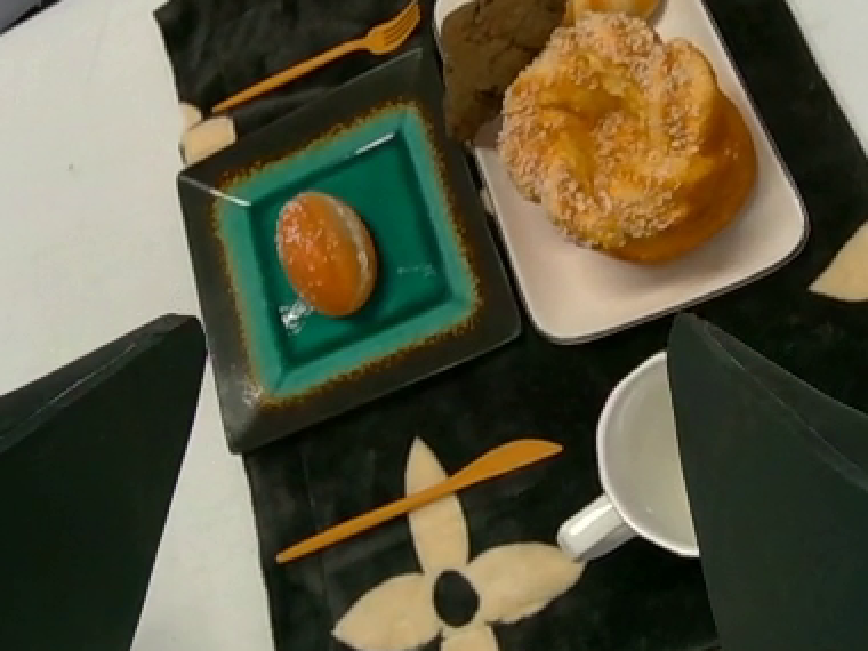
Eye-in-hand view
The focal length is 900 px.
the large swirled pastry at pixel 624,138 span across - 13 centimetres
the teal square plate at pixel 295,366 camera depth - 57 centimetres
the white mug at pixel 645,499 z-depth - 38 centimetres
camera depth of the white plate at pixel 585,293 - 50 centimetres
